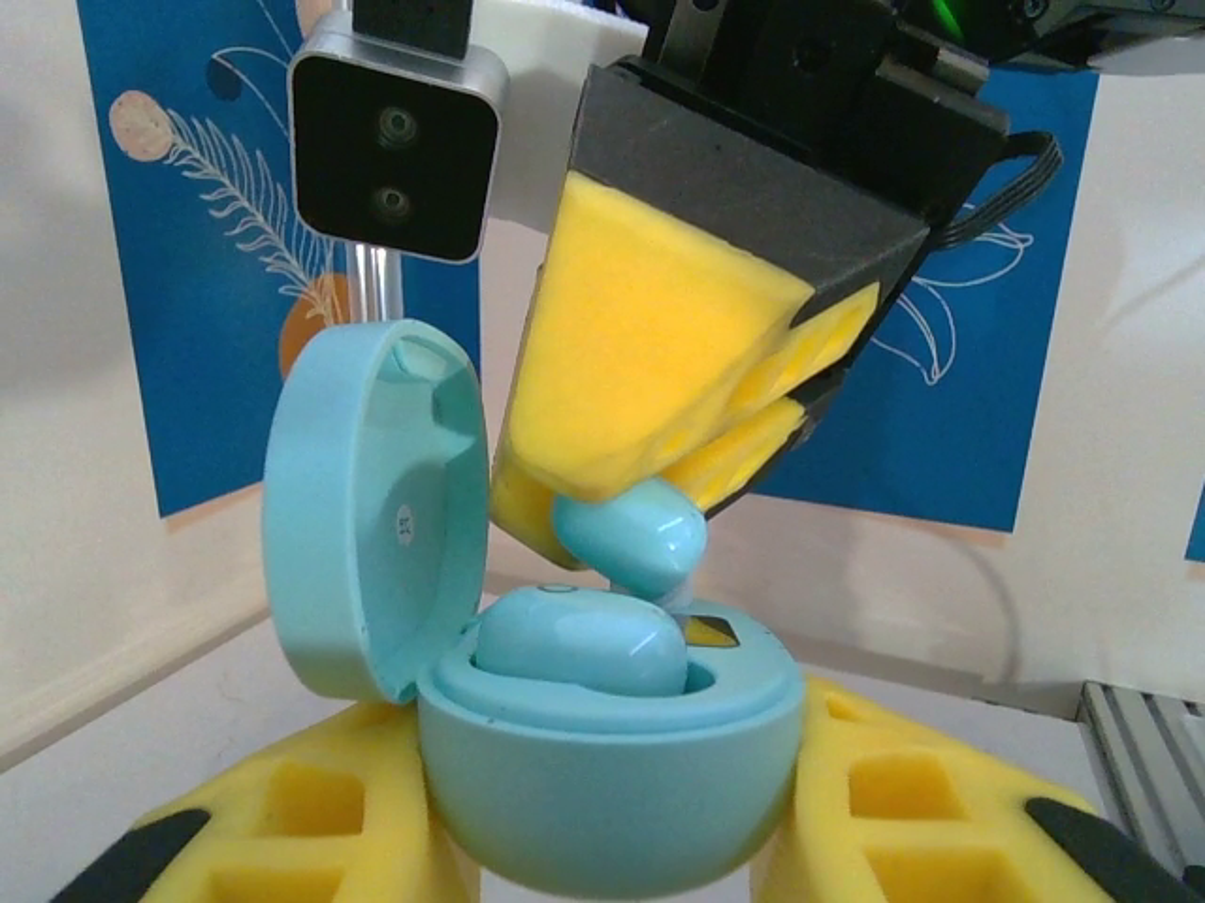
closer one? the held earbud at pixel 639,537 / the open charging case The open charging case sits closer.
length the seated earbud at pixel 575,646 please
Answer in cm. Estimated 2.2 centimetres.
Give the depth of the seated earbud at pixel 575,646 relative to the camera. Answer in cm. Close to 7.4 centimetres.
